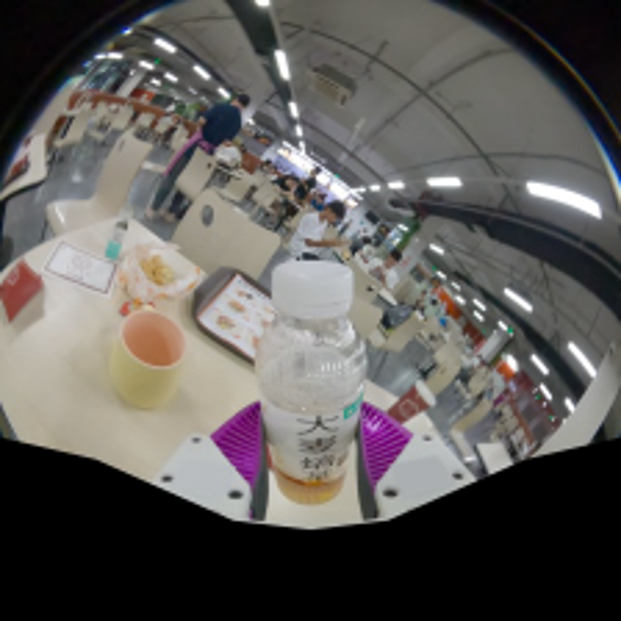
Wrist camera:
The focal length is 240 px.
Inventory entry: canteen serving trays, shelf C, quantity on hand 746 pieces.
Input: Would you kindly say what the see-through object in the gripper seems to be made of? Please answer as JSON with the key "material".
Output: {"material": "plastic"}
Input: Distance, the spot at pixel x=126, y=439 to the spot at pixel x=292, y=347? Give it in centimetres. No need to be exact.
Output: ~25 centimeters.
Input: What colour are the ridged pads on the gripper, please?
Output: Purple
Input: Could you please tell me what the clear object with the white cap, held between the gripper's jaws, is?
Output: A drink bottle
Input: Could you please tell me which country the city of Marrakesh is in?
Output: Morocco
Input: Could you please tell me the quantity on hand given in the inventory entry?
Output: 746 pieces
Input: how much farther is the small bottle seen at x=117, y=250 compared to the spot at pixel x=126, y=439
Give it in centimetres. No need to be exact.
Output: ~17 centimeters.
